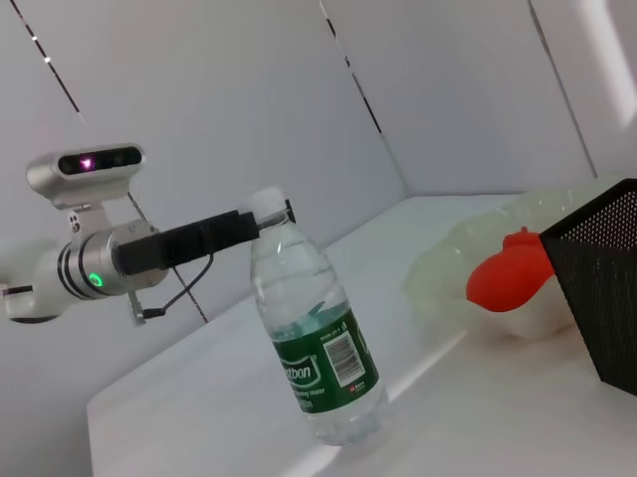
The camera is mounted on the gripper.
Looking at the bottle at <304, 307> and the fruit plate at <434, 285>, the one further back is the fruit plate.
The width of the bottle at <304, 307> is 2 in.
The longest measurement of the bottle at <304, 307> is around 7 in.
